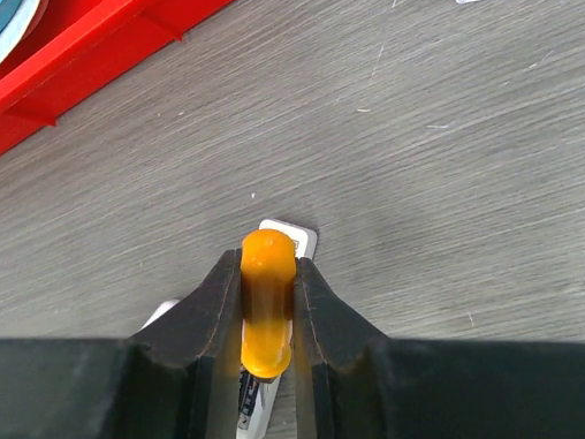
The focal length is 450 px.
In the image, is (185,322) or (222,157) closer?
(185,322)

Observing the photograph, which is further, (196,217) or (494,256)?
(196,217)

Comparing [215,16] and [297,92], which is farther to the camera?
[215,16]

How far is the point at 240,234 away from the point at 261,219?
20 mm

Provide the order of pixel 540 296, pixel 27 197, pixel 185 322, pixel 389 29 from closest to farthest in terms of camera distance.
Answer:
pixel 185 322
pixel 540 296
pixel 389 29
pixel 27 197

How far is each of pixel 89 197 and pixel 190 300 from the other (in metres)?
0.320

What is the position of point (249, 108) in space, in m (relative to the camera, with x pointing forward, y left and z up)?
(0.321, 0.031, 0.079)

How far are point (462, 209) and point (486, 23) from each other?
109mm

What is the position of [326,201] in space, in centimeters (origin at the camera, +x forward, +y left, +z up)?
(29.8, -2.2, 1.2)

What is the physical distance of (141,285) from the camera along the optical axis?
35.5 cm

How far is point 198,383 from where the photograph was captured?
5.3 cm

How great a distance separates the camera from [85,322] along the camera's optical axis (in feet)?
1.236

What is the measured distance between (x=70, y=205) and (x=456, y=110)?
0.319m

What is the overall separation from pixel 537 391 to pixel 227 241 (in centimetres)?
30.1

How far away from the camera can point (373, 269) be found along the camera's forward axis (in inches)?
11.24

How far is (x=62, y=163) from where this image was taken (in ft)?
1.285

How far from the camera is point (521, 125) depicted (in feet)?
0.837

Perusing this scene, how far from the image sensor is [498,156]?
260 millimetres

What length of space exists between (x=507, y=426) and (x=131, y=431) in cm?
2.9

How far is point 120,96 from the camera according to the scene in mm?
368

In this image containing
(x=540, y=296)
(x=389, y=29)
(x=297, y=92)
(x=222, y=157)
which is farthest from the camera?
(x=222, y=157)

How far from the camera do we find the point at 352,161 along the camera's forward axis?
0.957 ft

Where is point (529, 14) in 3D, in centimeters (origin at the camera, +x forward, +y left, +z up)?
(25.5, -13.4, 11.6)
